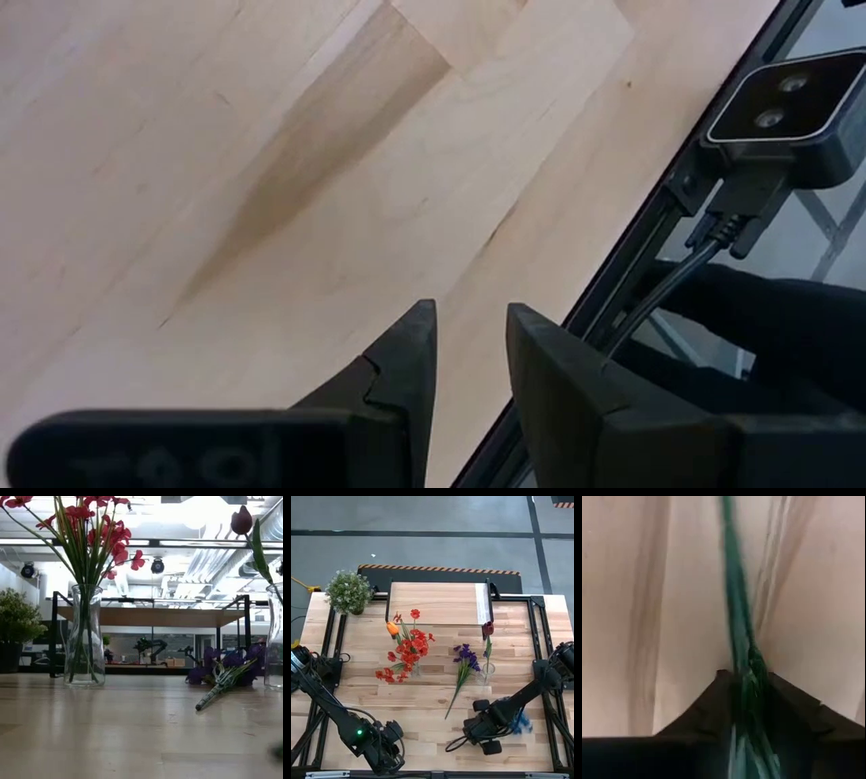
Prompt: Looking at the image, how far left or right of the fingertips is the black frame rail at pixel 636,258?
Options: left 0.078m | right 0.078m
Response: right 0.078m

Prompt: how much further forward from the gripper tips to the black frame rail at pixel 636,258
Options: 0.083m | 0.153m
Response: 0.083m

